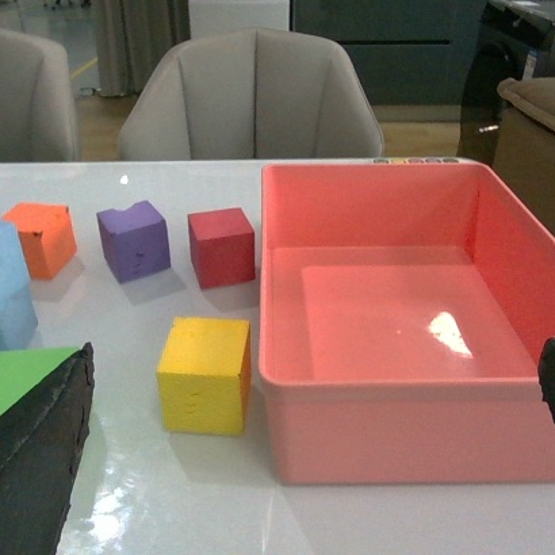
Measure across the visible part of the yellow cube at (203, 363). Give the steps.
Actual size ≈ 8.8 cm
Endpoints: (199, 434), (207, 316)
Apparent size = sqrt((207 - 199)^2 + (434 - 316)^2) = 118 px
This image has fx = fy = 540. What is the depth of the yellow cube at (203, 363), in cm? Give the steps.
Depth = focal length * actual size / apparent size = 540 * 8.8 / 118 = 40.3 cm
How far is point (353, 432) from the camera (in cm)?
33.7
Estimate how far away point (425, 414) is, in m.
0.326
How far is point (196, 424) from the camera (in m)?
0.403
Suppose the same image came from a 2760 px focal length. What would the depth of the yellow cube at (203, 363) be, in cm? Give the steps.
Depth = focal length * actual size / apparent size = 2760 * 8.8 / 118 = 205.8 cm
